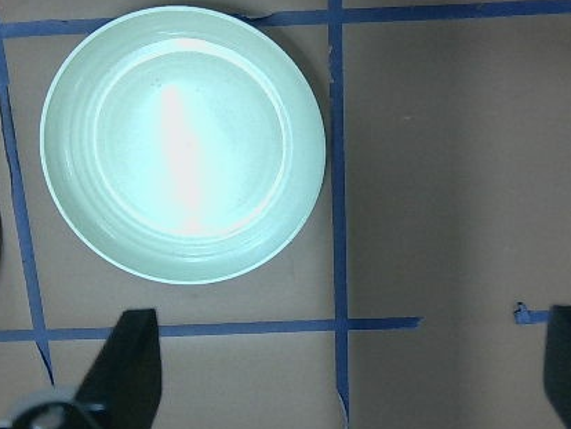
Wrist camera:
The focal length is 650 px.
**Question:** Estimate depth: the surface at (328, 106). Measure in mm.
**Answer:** About 459 millimeters.

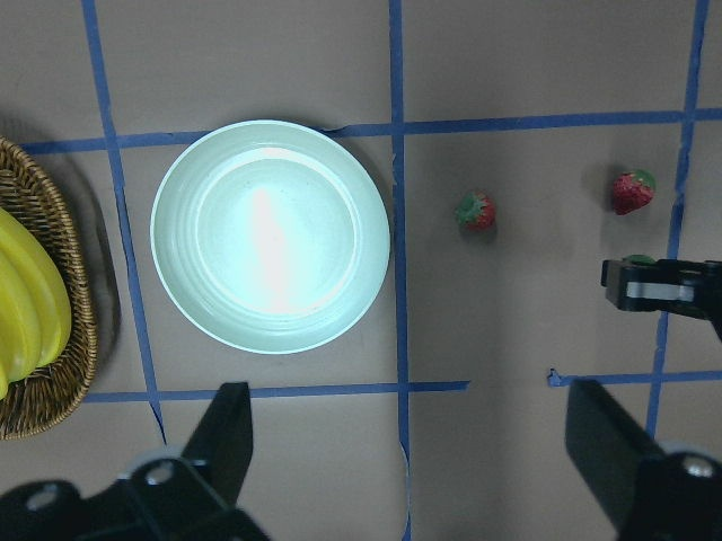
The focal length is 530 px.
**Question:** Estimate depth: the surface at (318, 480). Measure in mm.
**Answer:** About 531 millimeters.

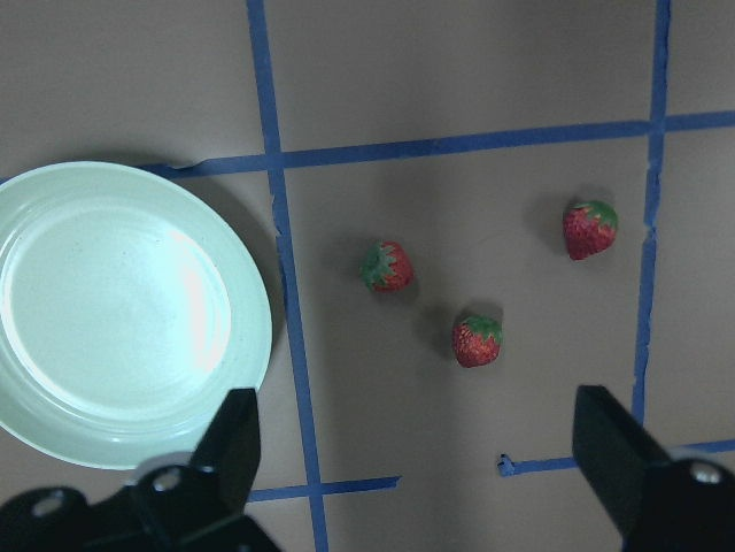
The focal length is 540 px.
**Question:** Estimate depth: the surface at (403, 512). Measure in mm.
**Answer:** About 404 millimeters.

